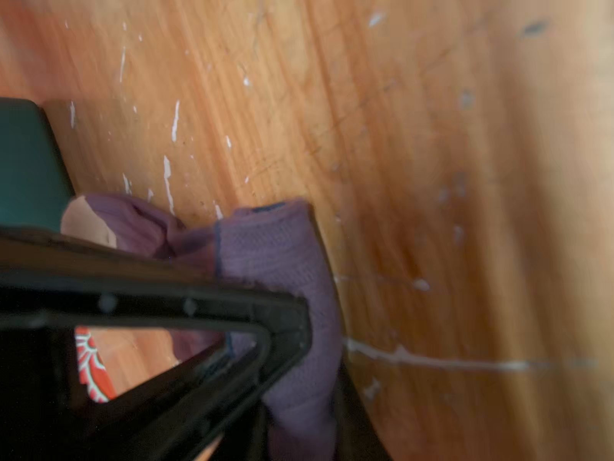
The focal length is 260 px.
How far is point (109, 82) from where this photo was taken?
142 millimetres

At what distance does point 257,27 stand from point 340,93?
34mm

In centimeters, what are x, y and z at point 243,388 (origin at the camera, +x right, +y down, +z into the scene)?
(-1.6, 3.8, 6.6)

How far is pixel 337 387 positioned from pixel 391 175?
5.9cm

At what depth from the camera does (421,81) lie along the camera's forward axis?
0.056m

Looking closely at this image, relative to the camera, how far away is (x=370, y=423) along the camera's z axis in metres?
0.066

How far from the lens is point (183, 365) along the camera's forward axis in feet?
0.255

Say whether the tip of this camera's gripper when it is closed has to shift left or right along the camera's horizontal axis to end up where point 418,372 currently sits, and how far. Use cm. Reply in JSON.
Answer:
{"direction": "right", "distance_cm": 3.7}

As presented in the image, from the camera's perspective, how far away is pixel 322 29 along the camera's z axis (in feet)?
0.210

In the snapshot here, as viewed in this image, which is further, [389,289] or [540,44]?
[389,289]

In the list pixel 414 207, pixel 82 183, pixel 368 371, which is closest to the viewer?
pixel 414 207

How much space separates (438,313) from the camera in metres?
0.070

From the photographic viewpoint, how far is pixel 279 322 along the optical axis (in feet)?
0.227

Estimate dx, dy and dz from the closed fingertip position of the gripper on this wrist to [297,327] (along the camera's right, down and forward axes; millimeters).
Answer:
(2, -23, -24)

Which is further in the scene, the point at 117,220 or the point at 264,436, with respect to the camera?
the point at 117,220

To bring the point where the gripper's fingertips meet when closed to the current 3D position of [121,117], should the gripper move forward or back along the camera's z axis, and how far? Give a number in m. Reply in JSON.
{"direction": "forward", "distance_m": 0.050}

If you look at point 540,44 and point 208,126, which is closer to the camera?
point 540,44

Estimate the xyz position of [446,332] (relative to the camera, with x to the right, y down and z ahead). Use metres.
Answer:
(0.036, 0.025, 0.070)

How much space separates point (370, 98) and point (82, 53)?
0.639 feet

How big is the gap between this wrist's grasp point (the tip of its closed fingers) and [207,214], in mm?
75

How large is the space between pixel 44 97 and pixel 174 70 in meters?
0.238

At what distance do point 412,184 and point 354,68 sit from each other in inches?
1.18

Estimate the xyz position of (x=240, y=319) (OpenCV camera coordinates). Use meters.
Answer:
(-0.016, 0.020, 0.063)

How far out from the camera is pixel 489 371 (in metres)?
0.067

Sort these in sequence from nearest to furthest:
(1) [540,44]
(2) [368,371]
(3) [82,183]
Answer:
1. (1) [540,44]
2. (2) [368,371]
3. (3) [82,183]

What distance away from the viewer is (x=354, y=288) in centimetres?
8.3

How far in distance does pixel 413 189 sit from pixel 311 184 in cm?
3.0
